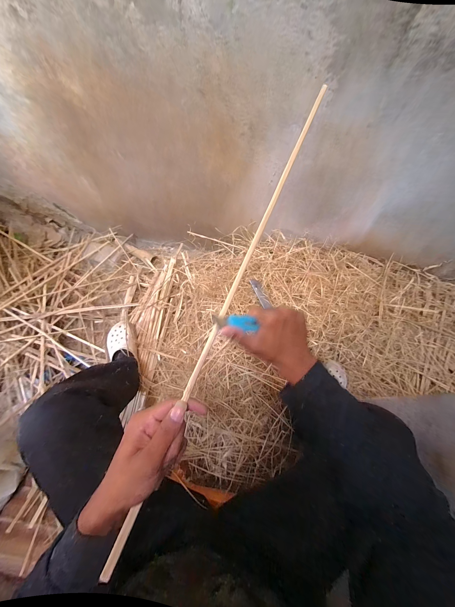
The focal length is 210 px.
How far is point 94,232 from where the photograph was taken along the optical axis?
113.7cm

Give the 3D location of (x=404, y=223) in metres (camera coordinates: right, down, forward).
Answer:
(0.587, -0.264, 0.707)

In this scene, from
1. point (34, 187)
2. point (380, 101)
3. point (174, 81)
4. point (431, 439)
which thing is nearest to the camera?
point (431, 439)

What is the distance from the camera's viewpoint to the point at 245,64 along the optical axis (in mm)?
469

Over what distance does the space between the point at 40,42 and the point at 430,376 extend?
1.48 meters

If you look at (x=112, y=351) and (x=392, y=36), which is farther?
(x=112, y=351)

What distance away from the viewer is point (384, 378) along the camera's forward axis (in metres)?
0.74

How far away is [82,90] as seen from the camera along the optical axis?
23.58 inches

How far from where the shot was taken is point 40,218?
1.17 metres

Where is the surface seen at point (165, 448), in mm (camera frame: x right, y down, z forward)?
(-65, 152, 223)

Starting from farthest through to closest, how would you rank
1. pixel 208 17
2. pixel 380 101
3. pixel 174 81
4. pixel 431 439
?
1. pixel 174 81
2. pixel 380 101
3. pixel 208 17
4. pixel 431 439

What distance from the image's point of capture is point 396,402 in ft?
1.48

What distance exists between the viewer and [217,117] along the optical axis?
1.877 feet

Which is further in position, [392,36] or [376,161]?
[376,161]

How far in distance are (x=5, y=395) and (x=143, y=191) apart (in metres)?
0.91

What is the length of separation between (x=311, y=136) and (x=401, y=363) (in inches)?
30.79

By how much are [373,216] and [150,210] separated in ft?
2.93

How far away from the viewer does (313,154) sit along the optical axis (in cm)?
60.8

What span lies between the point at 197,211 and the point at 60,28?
1.744ft

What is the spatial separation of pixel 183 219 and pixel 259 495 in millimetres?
952

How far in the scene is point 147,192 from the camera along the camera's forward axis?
87.8 centimetres

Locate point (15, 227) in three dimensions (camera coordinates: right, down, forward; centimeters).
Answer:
(-128.5, -46.0, 129.3)

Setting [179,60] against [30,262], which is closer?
[179,60]
